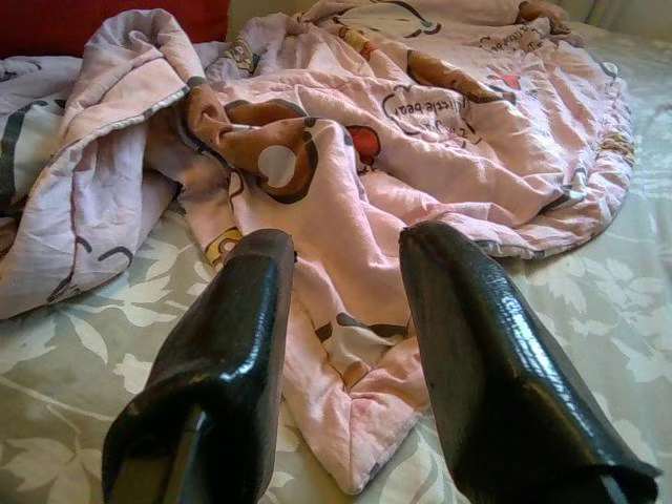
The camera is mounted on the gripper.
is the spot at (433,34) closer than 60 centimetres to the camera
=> no
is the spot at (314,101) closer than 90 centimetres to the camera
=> yes
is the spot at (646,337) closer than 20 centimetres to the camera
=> no
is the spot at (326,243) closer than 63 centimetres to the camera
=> yes
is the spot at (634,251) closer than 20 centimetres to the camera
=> no
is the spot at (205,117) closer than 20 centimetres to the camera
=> no
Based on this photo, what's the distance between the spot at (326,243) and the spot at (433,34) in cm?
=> 72.3
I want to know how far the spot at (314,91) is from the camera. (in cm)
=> 49.9
